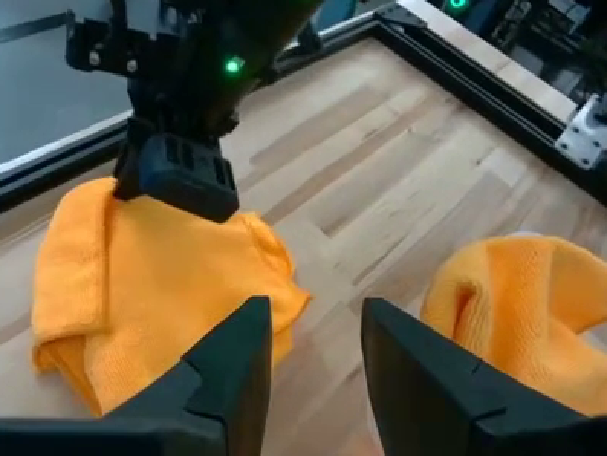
1. the point at 346,303 further than 300 millimeters from cam
yes
2. The point at 571,410 is how far from the camera? In millimetres, please. Tell me briefly.
The depth is 63 millimeters.
3. The point at 5,276 from the point at 193,63, distance? In millimetres, please. Tell me briefly.
Just about 213 millimeters.
4. If I'm looking through this camera, how far away is the point at 193,63? In millimetres, please. Tell me briefly.
274 millimeters, roughly.
